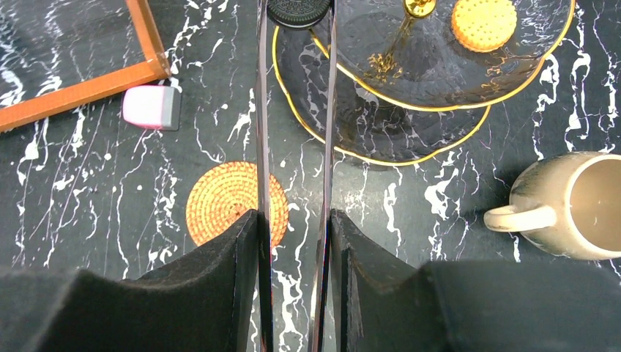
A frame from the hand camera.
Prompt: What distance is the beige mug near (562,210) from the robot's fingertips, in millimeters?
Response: Estimated at 251mm.

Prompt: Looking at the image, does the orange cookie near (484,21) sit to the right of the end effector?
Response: yes

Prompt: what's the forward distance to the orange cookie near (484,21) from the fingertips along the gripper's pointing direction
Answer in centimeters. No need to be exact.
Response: Approximately 16cm.

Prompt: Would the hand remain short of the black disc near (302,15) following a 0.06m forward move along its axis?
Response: yes

